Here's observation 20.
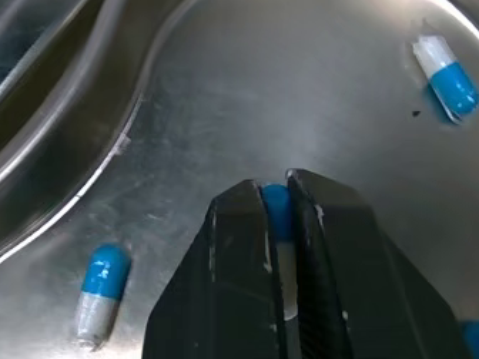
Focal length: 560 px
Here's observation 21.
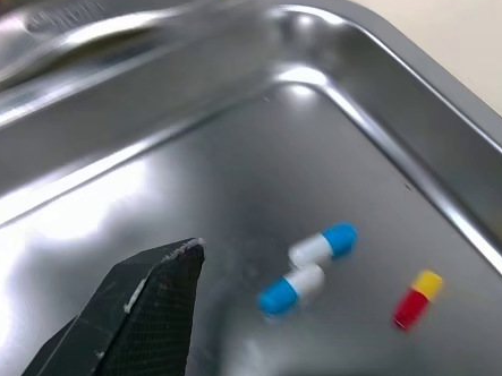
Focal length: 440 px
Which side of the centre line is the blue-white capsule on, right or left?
right
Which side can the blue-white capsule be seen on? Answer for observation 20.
right
